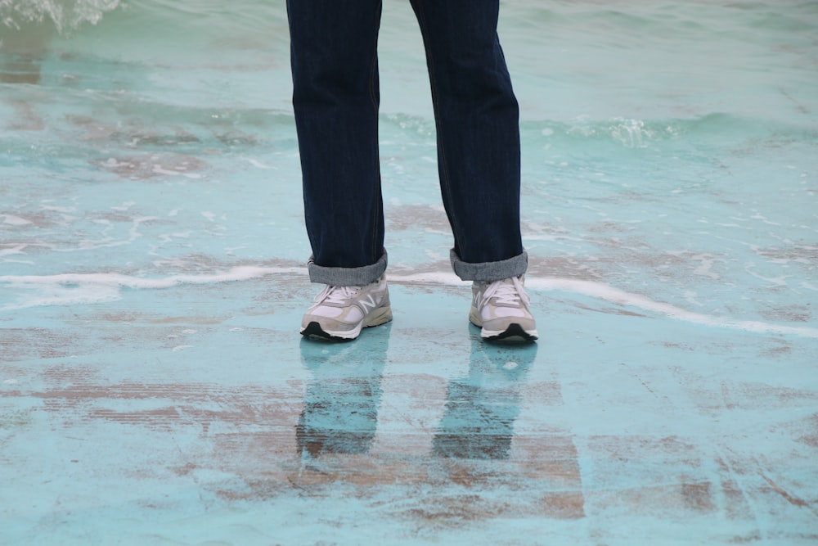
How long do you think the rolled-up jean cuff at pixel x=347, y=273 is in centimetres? 17 centimetres.
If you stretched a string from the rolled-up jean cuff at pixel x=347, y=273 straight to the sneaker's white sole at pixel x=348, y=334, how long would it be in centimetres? 14 centimetres.
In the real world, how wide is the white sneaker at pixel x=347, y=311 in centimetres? 12 centimetres.
